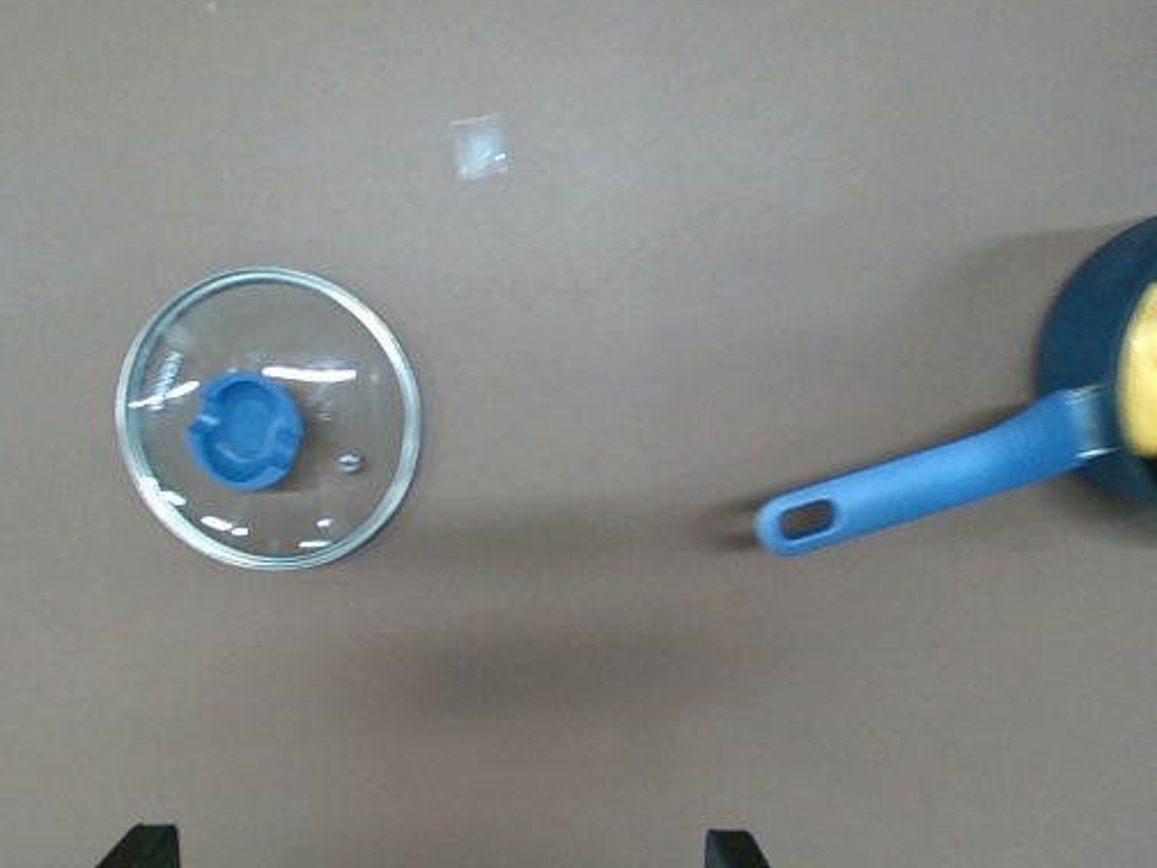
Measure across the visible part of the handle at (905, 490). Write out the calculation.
True size: about 17.1 cm
Endpoints: (762, 544), (1098, 418)
Apparent size = sqrt((1098 - 762)^2 + (544 - 418)^2) = 359 px
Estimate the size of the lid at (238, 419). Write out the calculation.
True size: about 17.5 cm
Endpoints: (118, 419), (418, 419)
Apparent size = 418 - 118 = 300 px
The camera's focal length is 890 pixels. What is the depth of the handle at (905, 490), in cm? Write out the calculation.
Depth = focal length * true size / apparent size = 890 * 17.1 / 359 = 42.4 cm
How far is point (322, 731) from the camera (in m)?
0.546
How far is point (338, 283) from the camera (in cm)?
49.2
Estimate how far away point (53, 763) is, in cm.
56.0
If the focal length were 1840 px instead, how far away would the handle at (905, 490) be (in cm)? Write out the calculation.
Depth = focal length * true size / apparent size = 1840 * 17.1 / 359 = 87.6 cm
